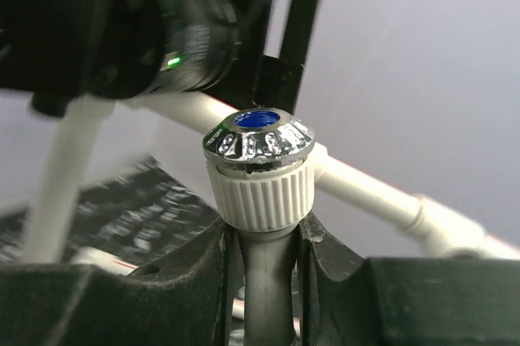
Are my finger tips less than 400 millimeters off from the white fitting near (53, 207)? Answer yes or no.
Yes.

